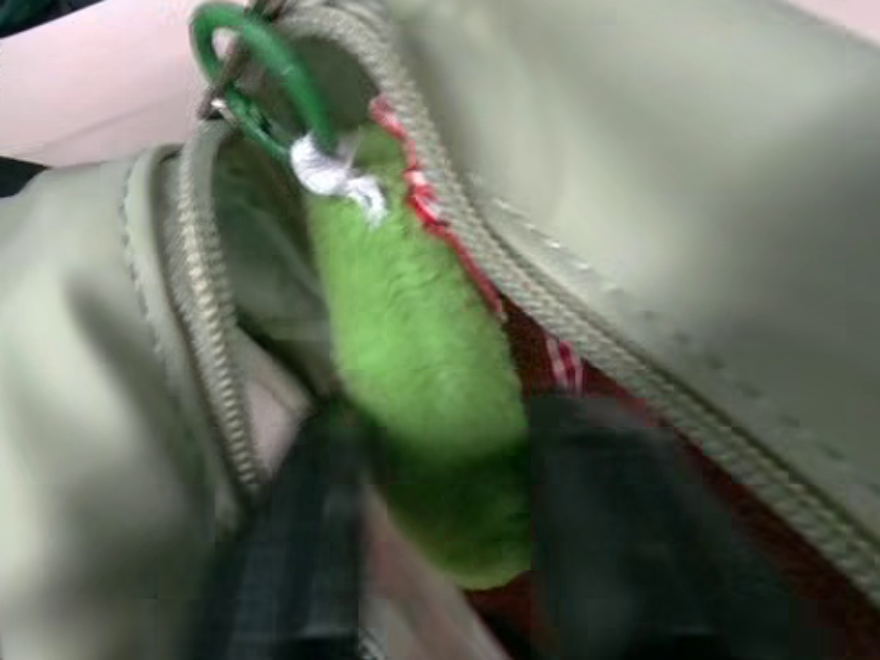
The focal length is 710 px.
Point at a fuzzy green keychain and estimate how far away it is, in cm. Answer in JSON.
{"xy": [425, 366], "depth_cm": 8.4}
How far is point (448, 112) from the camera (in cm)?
8.8
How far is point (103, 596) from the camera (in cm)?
7.7
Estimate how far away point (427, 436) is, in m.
0.085
